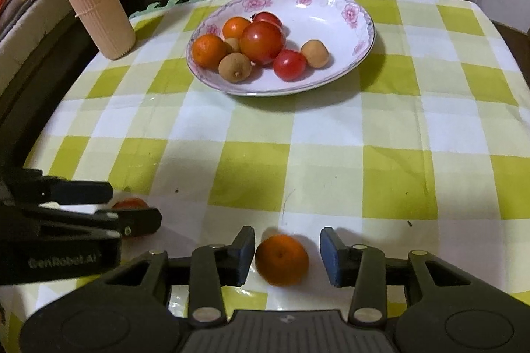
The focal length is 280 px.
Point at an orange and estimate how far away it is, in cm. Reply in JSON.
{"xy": [281, 257], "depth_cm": 13.4}
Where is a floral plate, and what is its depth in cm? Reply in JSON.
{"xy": [328, 16], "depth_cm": 27.1}
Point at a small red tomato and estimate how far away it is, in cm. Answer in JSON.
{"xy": [289, 64], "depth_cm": 22.4}
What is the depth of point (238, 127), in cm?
23.1
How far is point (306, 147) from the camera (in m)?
0.213
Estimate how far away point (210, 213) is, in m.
0.198
